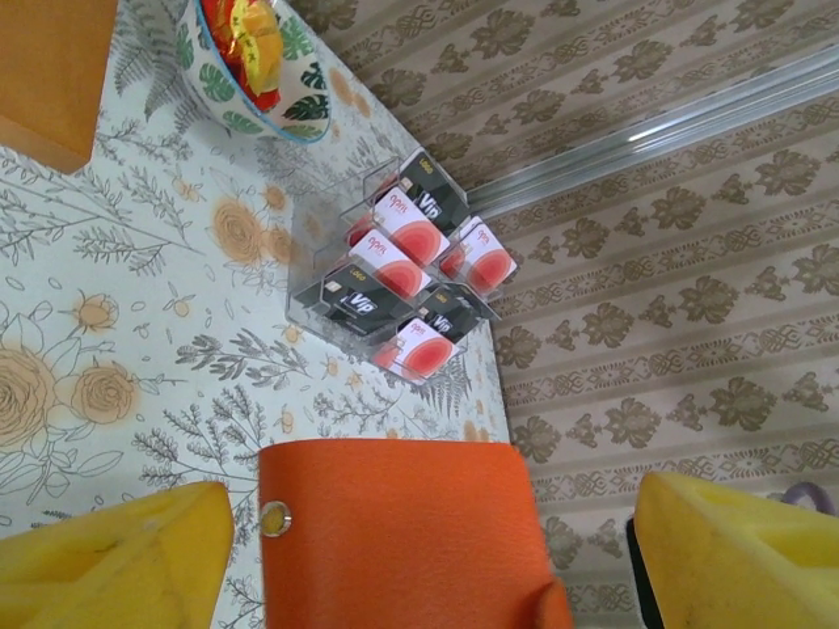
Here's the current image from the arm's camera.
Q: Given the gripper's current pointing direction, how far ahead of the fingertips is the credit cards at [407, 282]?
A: Around 31.3 cm forward.
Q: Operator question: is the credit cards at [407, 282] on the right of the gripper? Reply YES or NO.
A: NO
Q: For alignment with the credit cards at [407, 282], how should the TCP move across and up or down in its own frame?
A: Shift 1.7 cm left and 8.4 cm down.
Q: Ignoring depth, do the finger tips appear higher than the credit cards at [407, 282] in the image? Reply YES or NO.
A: NO.
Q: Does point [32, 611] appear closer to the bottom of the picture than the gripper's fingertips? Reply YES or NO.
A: YES.
